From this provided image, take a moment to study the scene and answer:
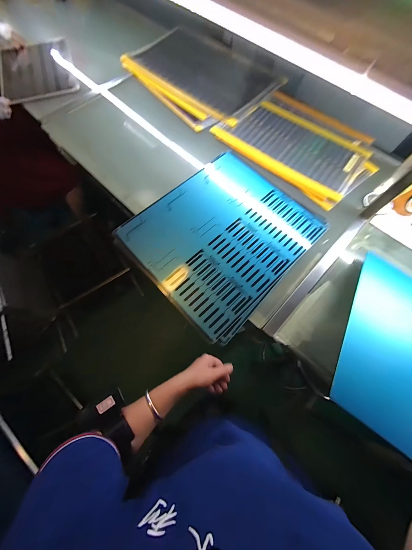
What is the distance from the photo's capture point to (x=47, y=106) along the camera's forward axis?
33.19 inches

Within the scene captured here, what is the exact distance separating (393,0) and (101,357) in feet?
6.747

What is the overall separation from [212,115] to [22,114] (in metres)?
0.839

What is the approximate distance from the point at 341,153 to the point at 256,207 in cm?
41.2

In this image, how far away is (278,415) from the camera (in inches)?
43.46

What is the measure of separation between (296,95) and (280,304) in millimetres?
1407

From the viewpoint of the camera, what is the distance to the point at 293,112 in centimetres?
82.7

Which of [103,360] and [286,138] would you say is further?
[103,360]

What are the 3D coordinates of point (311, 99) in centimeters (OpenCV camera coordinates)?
(63.4, -105.2, 121.8)

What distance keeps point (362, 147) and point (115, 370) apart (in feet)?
5.457

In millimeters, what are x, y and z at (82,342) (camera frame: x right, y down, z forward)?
(-692, 380, 1142)

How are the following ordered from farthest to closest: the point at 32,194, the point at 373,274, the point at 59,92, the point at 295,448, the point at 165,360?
the point at 165,360, the point at 32,194, the point at 295,448, the point at 59,92, the point at 373,274

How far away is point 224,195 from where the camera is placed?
661 mm

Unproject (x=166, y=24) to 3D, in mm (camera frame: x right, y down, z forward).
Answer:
(-223, -1425, 1158)

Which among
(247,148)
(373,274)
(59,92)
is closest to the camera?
(373,274)

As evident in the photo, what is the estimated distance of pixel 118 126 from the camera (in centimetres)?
130.1

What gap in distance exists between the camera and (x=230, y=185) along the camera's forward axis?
678 millimetres

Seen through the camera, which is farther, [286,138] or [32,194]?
[32,194]

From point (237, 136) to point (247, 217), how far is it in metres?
0.367

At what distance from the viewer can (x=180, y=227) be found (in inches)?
24.47

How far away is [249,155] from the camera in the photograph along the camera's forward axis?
73.8 centimetres

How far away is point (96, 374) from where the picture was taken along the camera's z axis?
120.7 cm
